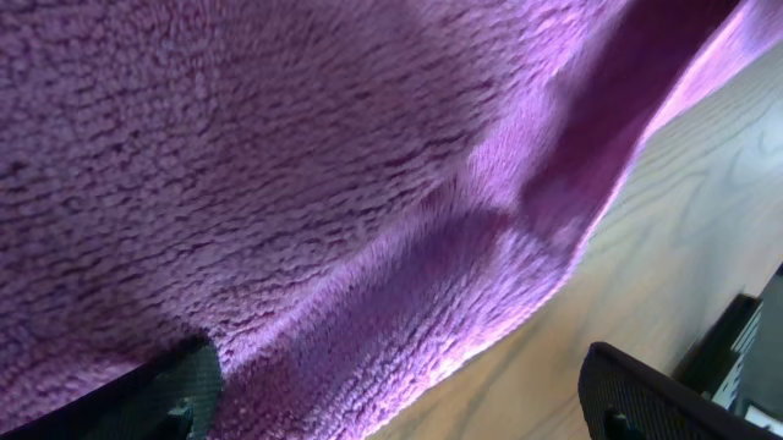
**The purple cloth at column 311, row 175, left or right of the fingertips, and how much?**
21 millimetres to the left.

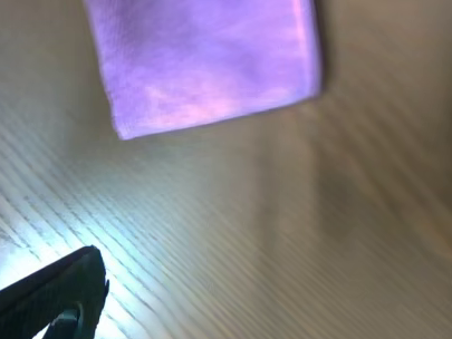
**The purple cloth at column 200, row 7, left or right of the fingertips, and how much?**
49 millimetres to the left.

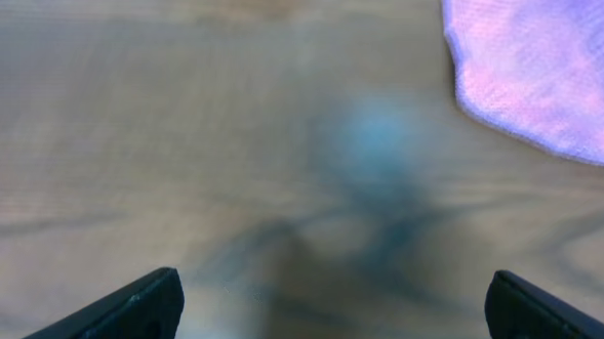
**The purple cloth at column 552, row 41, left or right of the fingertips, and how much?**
194 millimetres to the right.

